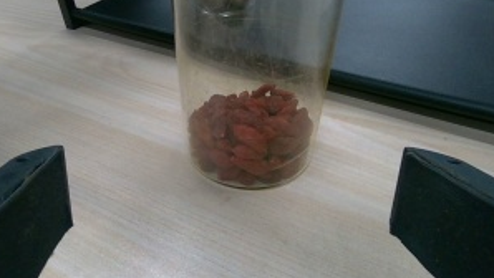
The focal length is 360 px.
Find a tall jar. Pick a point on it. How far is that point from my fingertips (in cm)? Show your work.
Where the fingertips would meet: pixel (225, 157), depth: about 11.2 cm
Tall jar: pixel (256, 62), depth: about 12.9 cm
Forward = object depth - fingertip depth = 12.9 - 11.2 = 1.7 cm
Right of the fingertips: about 1.2 cm
Down from the fingertips: about -3.3 cm
Straight-line distance = sqrt(forward^2 + right^2 + down^2) = sqrt(1.7^2 + 1.2^2 + (-3.3)^2) = 3.9 cm
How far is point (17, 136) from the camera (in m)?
0.21
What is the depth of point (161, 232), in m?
0.15
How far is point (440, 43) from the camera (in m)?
0.24
